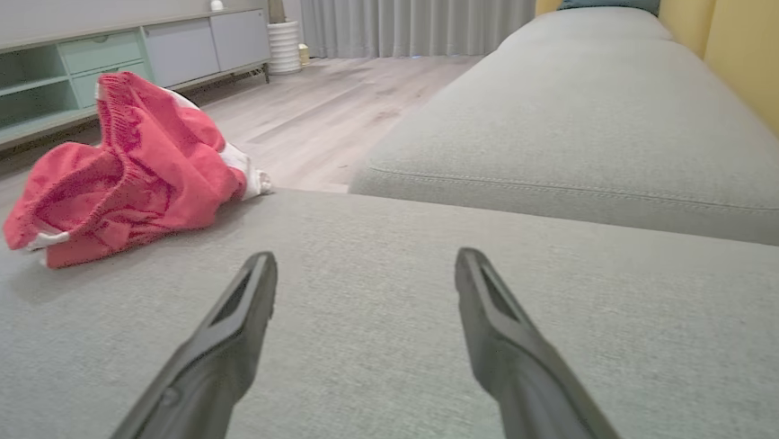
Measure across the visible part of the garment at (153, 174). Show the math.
Physical span ≈ 16.2 cm
Endpoints: (90, 260), (202, 110)
Apparent span = √((202 − 90)² + (260 − 110)²) = 187 px
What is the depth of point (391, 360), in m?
0.22
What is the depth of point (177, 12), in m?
2.78
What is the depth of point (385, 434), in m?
0.19
